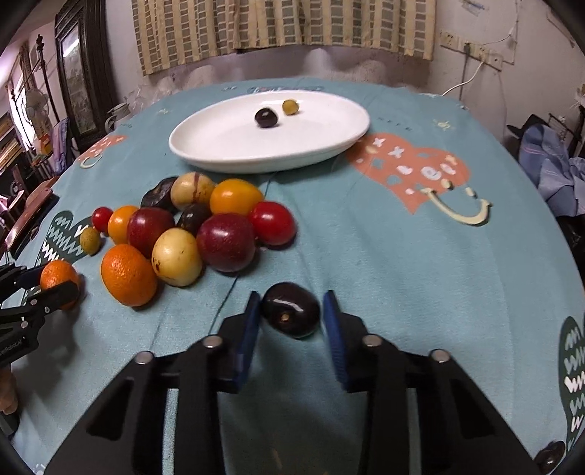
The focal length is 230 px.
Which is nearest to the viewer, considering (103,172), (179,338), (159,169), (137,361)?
(137,361)

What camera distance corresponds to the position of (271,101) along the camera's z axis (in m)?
0.34

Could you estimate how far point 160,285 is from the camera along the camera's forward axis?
14.6 cm

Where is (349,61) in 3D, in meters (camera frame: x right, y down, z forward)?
(0.251, -0.777, 0.782)

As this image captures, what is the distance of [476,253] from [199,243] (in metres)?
0.20

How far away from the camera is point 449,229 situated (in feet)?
0.51

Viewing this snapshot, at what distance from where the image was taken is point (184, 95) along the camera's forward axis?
53.7 cm

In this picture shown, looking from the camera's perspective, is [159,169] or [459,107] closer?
[159,169]

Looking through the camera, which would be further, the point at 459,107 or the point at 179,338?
the point at 459,107

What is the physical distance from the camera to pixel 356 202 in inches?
7.33

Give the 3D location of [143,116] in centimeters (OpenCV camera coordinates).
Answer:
(-39.8, -32.6, 46.1)

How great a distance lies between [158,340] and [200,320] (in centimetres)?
3.3

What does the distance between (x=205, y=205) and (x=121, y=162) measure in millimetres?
268

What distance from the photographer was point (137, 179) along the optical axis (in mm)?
248

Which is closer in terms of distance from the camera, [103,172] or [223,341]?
[223,341]

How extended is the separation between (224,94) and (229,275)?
50.9 cm

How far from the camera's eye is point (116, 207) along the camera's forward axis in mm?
213

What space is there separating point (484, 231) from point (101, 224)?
0.36 m

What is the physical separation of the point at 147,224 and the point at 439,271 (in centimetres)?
20.8

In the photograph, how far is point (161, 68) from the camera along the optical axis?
2.681 feet

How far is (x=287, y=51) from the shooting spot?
79.8 cm

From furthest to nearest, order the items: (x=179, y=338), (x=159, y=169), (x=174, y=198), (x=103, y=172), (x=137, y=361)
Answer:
(x=103, y=172) → (x=159, y=169) → (x=174, y=198) → (x=179, y=338) → (x=137, y=361)

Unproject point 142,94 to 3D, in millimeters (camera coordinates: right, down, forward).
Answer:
(-785, -750, 845)
